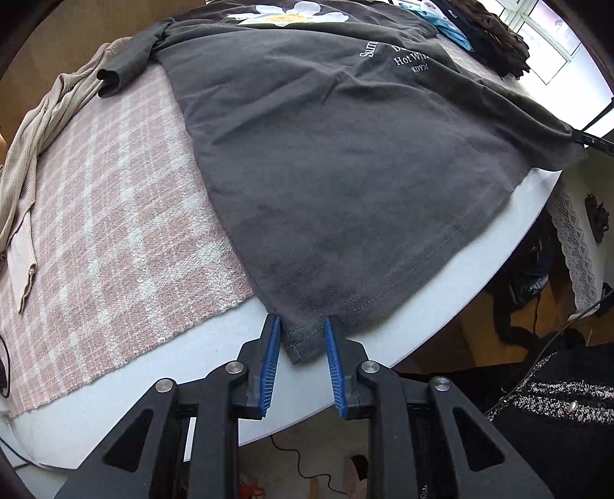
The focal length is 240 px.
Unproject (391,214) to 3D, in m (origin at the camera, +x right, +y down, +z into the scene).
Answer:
(0.056, -0.029, 0.140)

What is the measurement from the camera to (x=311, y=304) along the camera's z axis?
0.407 ft

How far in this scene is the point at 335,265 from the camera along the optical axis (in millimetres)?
130

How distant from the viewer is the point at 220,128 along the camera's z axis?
14.2 cm

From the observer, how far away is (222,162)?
13.8cm

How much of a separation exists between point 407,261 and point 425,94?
0.187m

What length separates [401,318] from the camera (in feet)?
0.427

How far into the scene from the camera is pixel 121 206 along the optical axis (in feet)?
0.428

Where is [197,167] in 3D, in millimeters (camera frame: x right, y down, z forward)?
(-72, -63, 141)

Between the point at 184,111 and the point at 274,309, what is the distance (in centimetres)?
17.3

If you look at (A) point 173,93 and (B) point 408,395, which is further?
(A) point 173,93

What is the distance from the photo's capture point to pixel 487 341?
0.558 m

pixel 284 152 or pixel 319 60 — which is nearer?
pixel 284 152

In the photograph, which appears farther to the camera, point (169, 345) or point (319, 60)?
point (319, 60)

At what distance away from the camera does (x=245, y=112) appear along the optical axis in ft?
0.480

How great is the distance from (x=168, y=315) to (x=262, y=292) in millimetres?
59

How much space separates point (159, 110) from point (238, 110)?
86mm

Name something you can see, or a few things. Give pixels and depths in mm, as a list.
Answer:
- grey shirt [326, 153]: 145 mm
